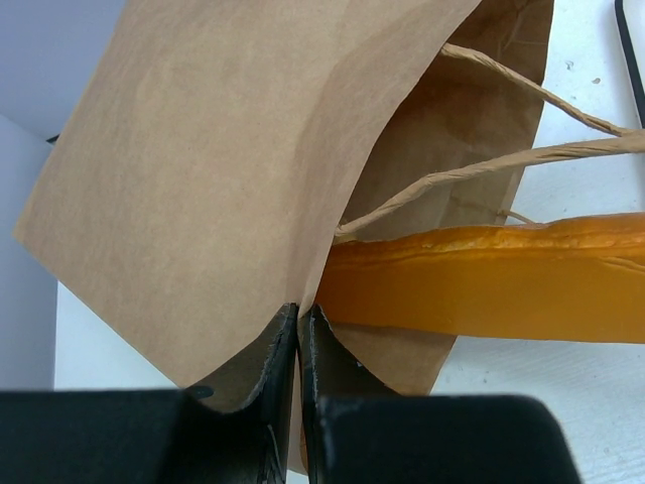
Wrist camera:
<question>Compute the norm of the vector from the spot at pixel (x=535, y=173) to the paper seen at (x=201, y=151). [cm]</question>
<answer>26.0 centimeters</answer>
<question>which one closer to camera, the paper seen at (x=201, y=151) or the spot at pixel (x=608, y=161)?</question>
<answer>The paper seen at (x=201, y=151)</answer>
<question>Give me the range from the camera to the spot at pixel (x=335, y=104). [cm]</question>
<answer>17.8 centimeters</answer>
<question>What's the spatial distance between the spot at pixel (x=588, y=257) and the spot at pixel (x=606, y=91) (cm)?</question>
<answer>26.0 centimeters</answer>
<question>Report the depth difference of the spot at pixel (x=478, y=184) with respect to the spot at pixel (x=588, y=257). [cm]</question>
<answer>14.8 centimeters</answer>
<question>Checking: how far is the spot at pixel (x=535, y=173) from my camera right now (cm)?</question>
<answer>31.9 centimeters</answer>
